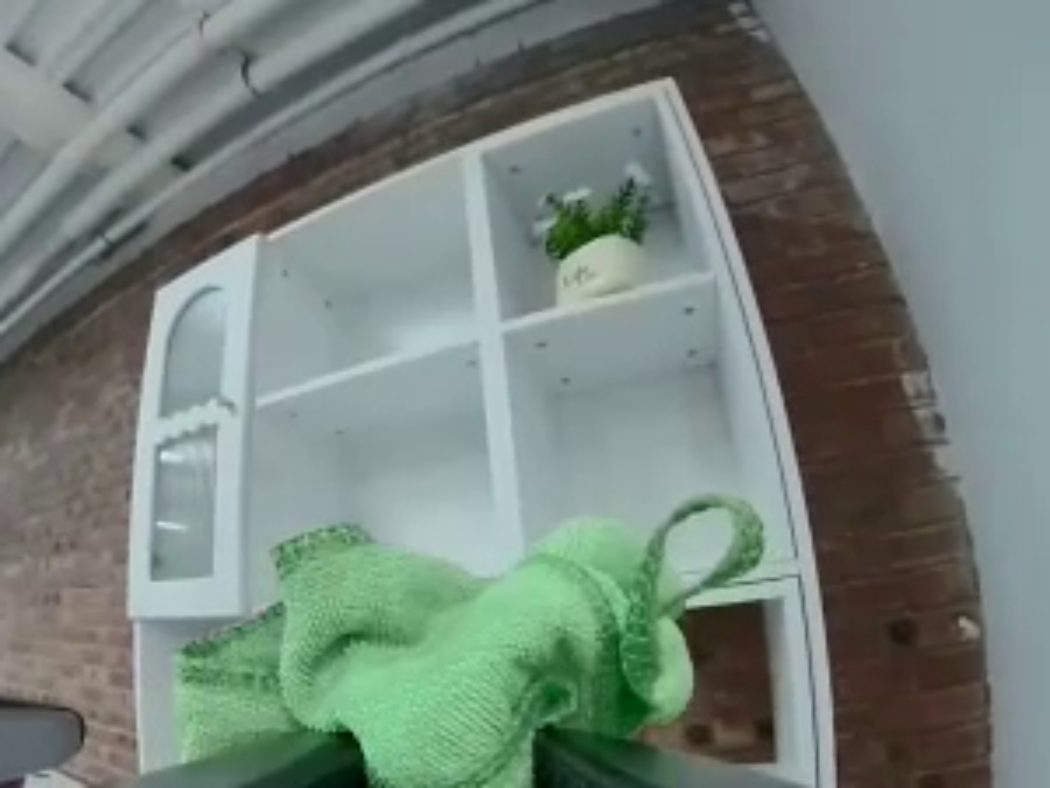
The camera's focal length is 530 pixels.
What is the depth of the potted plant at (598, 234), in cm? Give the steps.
Physical span: about 11.9 cm
Edge pixels: (547, 234), (642, 234)
Span in pixels = 642 - 547 = 95 px
Depth = focal length * physical span / span in pixels = 530 * 11.9 / 95 = 66.4 cm
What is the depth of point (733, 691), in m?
0.698
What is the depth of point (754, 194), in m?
0.823
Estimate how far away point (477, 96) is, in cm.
114.4
